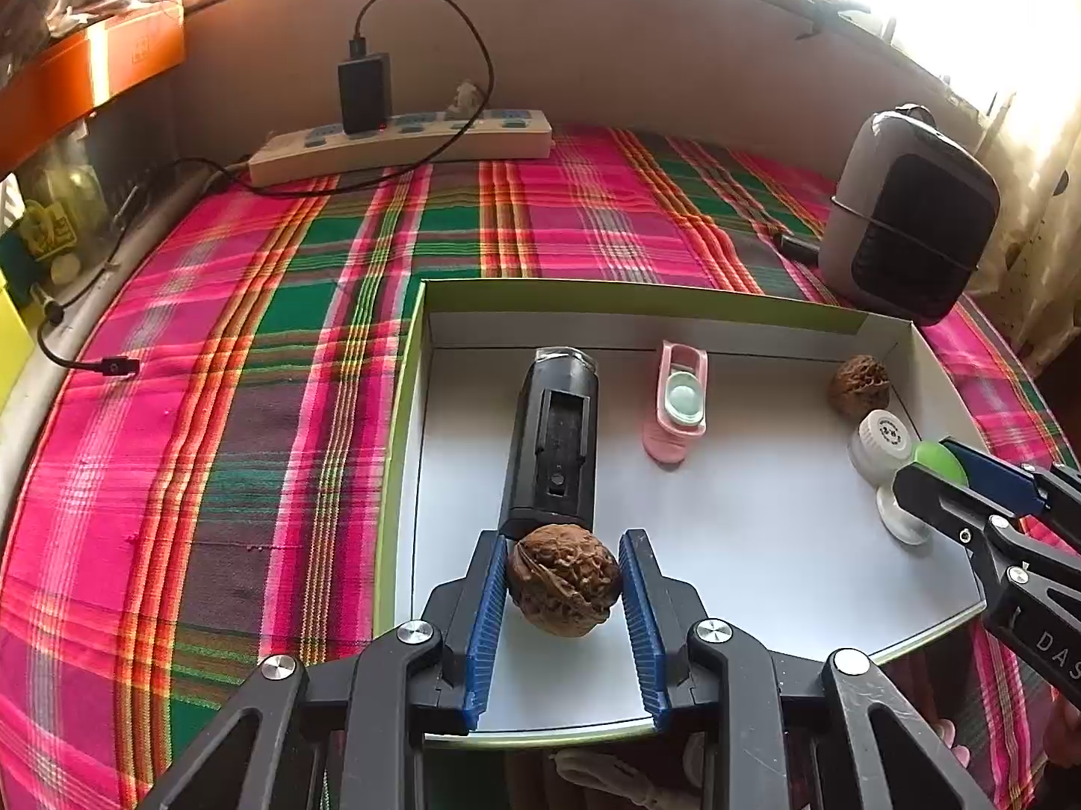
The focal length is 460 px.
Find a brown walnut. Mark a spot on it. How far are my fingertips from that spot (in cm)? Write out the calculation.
Where the fingertips would meet: at (560, 546), depth ≈ 13.1 cm
Brown walnut: at (566, 581), depth ≈ 10.9 cm
Forward = object depth - fingertip depth = 10.9 - 13.1 = -2.2 cm
Right of the fingertips ≈ 0.1 cm
Down from the fingertips ≈ 0.3 cm
Total distance = √(forward² + right² + down²) = √((-2.2)² + 0.1² + 0.3²) = 2.2 cm
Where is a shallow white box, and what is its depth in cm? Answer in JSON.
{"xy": [757, 562], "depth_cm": 14.2}
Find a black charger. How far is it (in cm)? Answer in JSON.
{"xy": [364, 94], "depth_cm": 26.9}
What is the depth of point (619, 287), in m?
0.169
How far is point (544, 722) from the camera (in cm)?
10.6
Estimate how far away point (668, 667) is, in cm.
7.1
